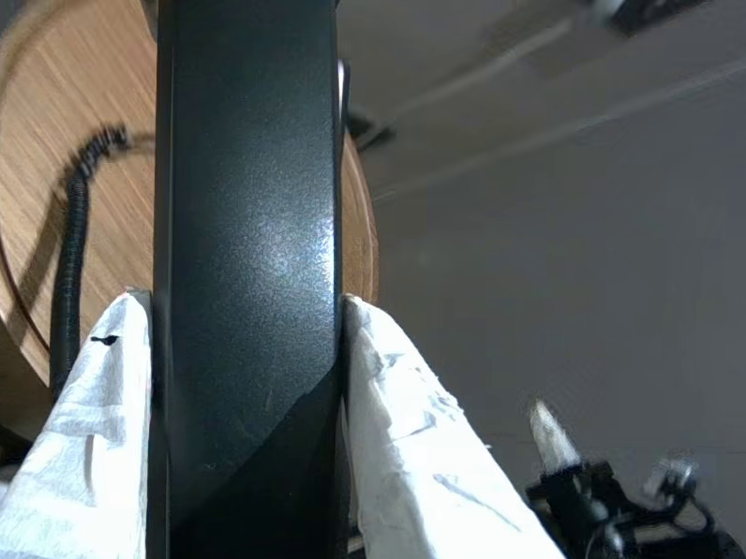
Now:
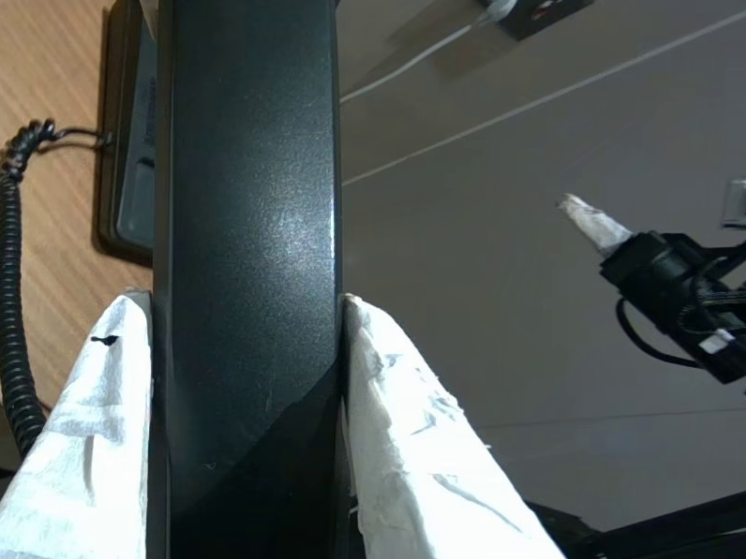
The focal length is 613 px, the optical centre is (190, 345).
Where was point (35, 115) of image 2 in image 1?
[106, 120]
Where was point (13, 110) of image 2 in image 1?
[86, 116]
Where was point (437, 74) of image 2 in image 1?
[531, 71]
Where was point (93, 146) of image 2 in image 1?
[154, 152]
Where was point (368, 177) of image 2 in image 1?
[450, 174]
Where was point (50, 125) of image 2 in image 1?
[121, 132]
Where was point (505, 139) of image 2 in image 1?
[603, 141]
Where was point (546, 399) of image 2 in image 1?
[625, 421]
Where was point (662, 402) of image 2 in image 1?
out of view
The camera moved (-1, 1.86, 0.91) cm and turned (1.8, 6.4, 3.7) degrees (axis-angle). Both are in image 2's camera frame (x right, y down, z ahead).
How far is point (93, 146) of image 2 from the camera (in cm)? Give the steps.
In image 1: (154, 152)
Lens distortion: small
Corrected for the turn = (154, 152) rotated by (-1.8, -6.4, -3.7) degrees = (73, 175)
Disparity in y = 175 − 146 = 29 px
Pixels from centre = 175 − 345 = -170 px
Depth = (focal length × move down − pixels from centre × move ahead) / disparity = (613 × 1.86 − (-170) × 0.91) / 29 = (1140.18 − (-154.7)) / 29 = 1294.88 / 29 = 44.7 cm
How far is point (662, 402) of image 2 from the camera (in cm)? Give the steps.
In image 1: out of view, so can't triangulate
Estimated depth ≈ 81.9 cm
